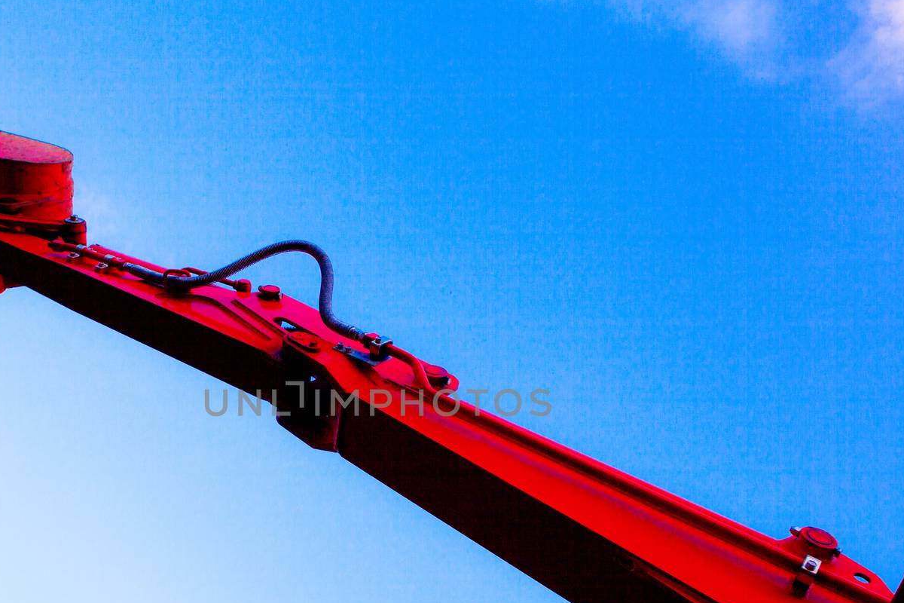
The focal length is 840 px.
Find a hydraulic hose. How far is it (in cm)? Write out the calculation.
Pixel: (228, 270)
Opposite edges: (50, 246), (332, 288)
Size in pixels = √((332 − 50)² + (288 − 246)²) = 285 px
Actual size ≈ 75.0 cm
Depth = focal length × actual size ÷ size in pixels = 840 × 75.0 ÷ 285 = 221.1 cm
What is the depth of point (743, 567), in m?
1.531
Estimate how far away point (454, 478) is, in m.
1.725
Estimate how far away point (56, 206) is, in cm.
280.6
